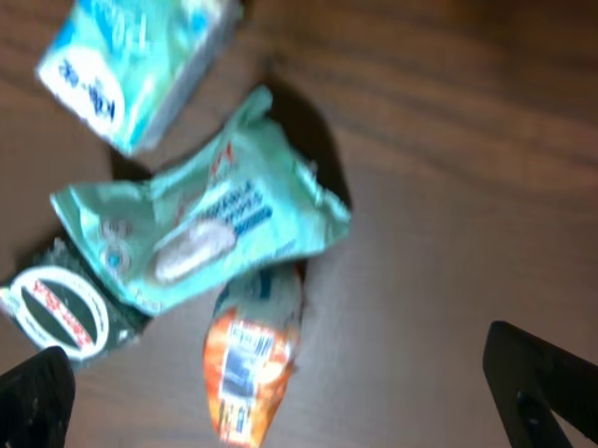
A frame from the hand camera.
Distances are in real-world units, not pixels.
Q1. distance the point at column 11, row 412 and the point at column 571, row 44
Round it.
A1. 21cm

Q2. Compute the depth of the point at column 287, row 303 in camera coordinates. Round it.
A2. 17cm

Q3. What's the camera depth reading for the point at column 419, row 293? Round it.
A3. 20cm

Q4. Which object, the point at column 445, row 169 or the point at column 11, row 412, has more distance to the camera?
A4. the point at column 445, row 169

Q5. How far is the point at column 390, row 37 from me, looking through this camera? Round it.
A5. 16cm

